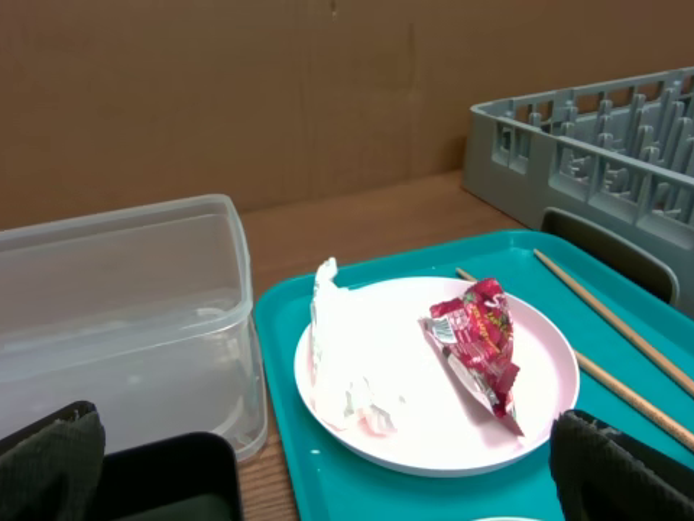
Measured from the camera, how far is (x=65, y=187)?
0.532 m

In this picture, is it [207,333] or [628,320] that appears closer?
[207,333]

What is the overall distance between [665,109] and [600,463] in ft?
2.388

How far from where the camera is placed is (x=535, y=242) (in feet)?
1.538

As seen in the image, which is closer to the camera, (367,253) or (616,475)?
(616,475)

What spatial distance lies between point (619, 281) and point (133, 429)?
14.90 inches

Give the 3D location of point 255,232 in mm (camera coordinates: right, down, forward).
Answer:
(-111, -34, 562)

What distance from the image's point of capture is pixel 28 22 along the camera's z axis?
45.1 cm

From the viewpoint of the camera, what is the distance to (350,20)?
0.549 m

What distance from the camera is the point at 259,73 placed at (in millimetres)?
542

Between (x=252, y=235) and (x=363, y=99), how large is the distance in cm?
22.4

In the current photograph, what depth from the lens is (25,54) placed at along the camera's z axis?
18.17 inches

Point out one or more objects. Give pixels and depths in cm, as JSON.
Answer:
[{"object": "brown cardboard wall", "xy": [155, 100], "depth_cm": 52.0}]

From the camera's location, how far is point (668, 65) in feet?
2.403

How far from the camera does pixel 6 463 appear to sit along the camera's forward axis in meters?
0.066

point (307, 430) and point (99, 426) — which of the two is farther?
point (307, 430)

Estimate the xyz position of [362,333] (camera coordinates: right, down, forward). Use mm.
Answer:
(11, 56, 361)

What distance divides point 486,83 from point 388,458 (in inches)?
21.45
